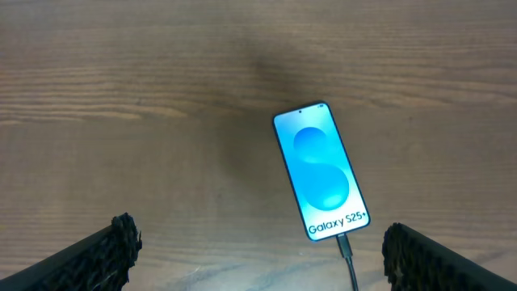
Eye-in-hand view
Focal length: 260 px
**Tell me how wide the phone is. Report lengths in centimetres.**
7.4

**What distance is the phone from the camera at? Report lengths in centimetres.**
30.1

